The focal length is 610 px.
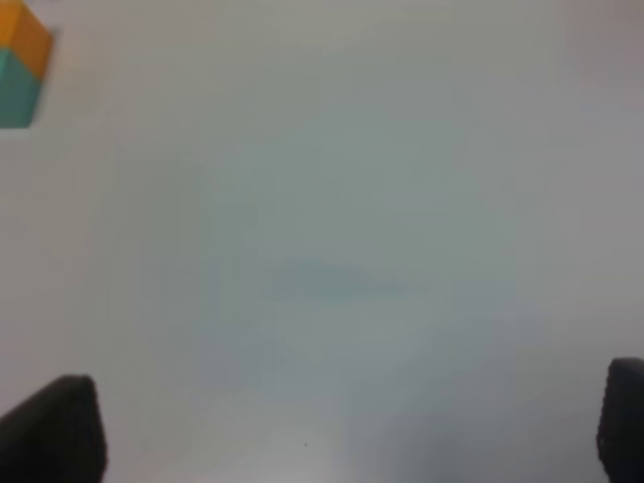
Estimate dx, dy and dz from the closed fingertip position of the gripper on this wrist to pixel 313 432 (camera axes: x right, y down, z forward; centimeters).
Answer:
(-0.8, 7.0, 20.5)

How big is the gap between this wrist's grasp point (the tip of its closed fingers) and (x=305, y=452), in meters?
0.217

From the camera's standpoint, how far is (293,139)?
40.1 cm

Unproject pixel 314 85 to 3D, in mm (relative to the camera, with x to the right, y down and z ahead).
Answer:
(-7, -107, 416)

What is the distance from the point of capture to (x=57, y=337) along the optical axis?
0.363m

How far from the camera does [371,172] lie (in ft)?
1.262

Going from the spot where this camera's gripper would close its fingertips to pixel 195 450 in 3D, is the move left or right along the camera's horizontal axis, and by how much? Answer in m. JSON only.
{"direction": "left", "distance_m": 0.071}

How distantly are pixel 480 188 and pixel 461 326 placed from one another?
0.286ft

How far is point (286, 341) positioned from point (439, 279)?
0.094 metres

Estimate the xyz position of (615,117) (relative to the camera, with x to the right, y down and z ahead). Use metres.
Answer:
(0.179, -0.077, 0.381)

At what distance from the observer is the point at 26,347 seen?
14.26 inches

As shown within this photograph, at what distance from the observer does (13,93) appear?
414 millimetres

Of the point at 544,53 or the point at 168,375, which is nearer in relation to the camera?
the point at 168,375

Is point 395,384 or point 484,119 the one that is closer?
point 395,384

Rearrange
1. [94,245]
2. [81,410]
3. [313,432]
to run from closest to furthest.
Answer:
[81,410] < [313,432] < [94,245]

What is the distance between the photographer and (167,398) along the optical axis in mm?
341

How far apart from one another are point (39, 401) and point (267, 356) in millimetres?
245

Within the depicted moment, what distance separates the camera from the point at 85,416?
112 millimetres

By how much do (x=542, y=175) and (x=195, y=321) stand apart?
0.224m

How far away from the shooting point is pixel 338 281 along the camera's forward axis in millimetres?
358

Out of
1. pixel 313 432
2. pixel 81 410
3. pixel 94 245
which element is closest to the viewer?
pixel 81 410

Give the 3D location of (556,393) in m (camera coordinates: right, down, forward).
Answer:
(0.120, 0.079, 0.320)

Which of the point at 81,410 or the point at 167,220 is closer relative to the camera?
the point at 81,410

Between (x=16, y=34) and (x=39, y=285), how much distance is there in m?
0.173

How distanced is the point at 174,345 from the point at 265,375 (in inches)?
2.23

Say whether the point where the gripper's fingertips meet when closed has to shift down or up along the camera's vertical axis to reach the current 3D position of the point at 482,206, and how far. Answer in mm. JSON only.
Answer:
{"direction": "up", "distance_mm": 51}

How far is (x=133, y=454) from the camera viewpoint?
330mm
